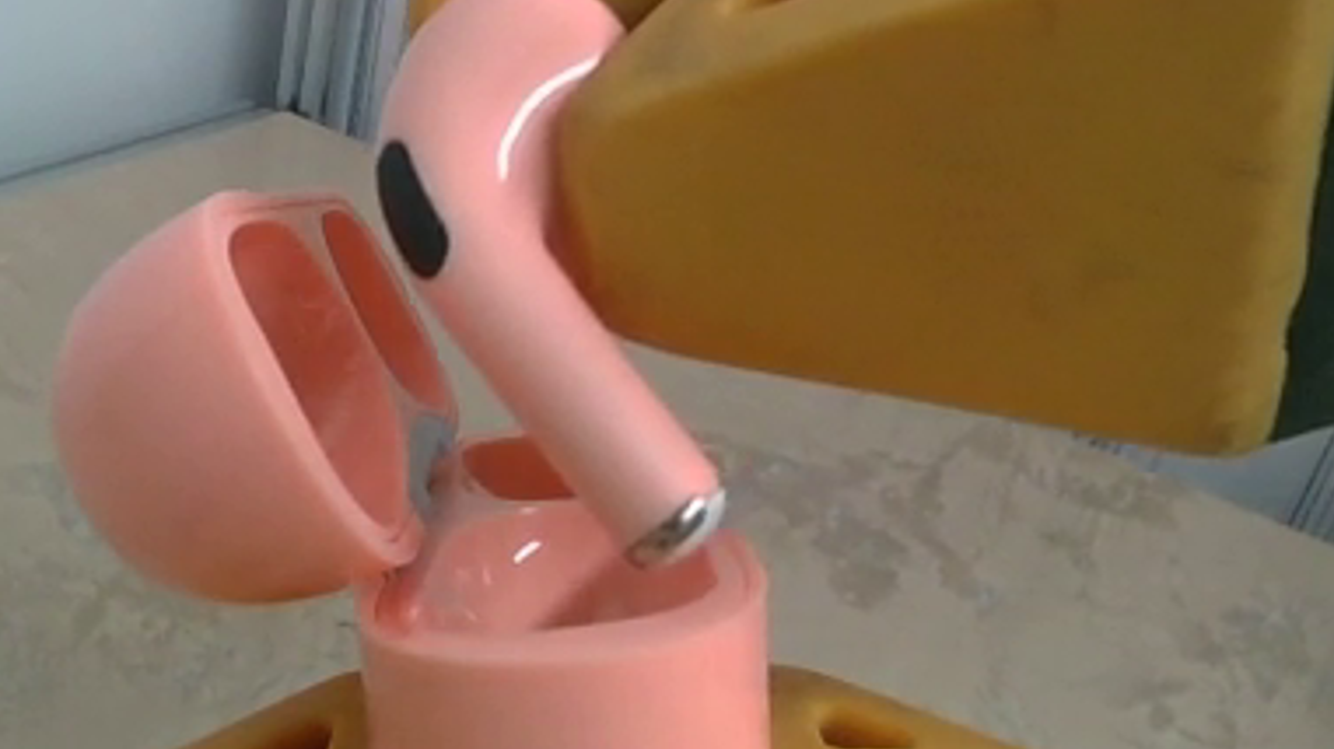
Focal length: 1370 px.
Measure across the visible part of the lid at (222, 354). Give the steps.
Physical size ≈ 2.0 cm
Opposite edges: (159, 227), (339, 587)
Size in pixels = √((339 − 159)² + (587 − 227)²) = 402 px
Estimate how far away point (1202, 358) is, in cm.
6.9
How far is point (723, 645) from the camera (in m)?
0.06
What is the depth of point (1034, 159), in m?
0.07
